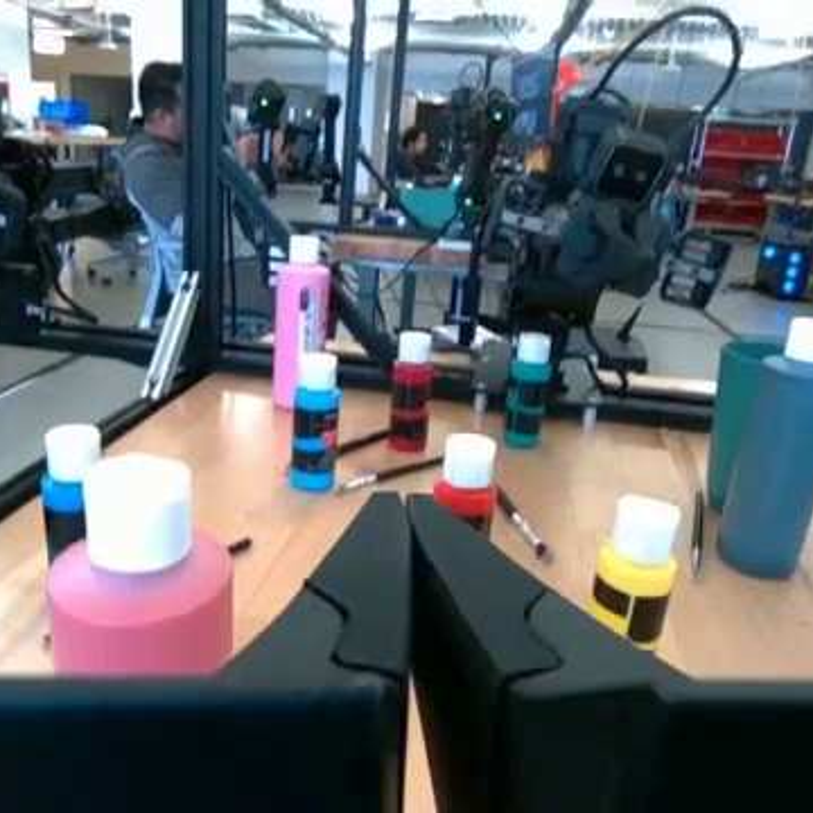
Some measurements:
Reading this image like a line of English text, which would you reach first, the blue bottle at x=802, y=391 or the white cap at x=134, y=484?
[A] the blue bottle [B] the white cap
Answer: [B]
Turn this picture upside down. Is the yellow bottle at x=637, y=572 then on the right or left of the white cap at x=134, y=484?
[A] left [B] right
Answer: [A]
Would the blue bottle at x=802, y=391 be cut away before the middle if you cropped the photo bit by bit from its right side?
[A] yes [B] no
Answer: [A]
